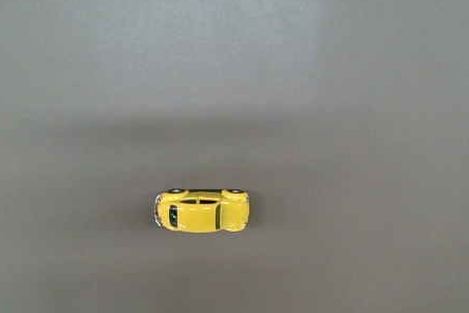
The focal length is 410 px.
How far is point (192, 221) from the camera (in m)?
0.451
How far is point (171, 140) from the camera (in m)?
0.461
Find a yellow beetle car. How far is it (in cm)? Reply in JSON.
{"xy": [184, 210], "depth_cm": 44.9}
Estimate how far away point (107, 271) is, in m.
0.504
